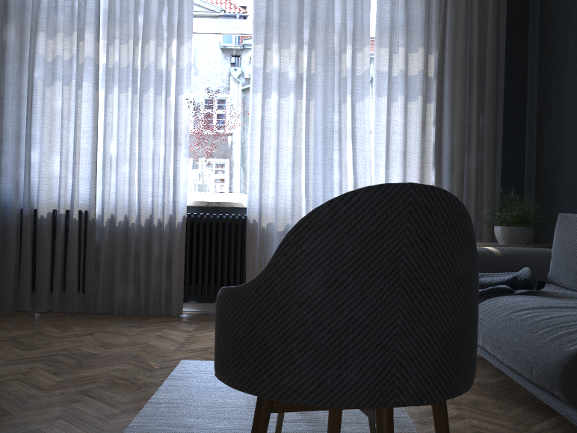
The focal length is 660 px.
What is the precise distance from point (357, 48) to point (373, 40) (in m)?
0.50

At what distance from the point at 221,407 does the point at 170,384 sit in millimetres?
421

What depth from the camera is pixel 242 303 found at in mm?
1433

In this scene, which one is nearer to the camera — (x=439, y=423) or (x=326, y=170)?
(x=439, y=423)

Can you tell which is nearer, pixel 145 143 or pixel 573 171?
pixel 573 171

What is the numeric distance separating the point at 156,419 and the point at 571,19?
3501mm

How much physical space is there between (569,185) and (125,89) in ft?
10.1

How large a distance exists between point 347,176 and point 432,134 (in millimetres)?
683

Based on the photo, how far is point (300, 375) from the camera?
53.1 inches

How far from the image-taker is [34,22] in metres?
4.79

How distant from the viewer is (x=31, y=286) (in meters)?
4.82

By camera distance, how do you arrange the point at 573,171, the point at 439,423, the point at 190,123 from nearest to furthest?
the point at 439,423 < the point at 573,171 < the point at 190,123

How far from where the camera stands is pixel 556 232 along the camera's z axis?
339cm

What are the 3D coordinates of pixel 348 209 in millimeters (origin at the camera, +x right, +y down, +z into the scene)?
(118, -15, 1292)

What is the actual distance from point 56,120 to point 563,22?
11.7 feet

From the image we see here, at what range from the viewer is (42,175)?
4.79 metres

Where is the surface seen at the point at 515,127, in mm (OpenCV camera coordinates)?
(1699, -666, 4931)

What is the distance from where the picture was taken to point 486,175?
472 cm

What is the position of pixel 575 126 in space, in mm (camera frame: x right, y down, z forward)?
(1773, -560, 4068)

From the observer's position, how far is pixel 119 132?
4757mm

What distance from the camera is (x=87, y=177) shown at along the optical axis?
4.83 metres

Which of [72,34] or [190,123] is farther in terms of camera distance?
[190,123]

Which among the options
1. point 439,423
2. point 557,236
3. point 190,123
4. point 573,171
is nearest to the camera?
point 439,423
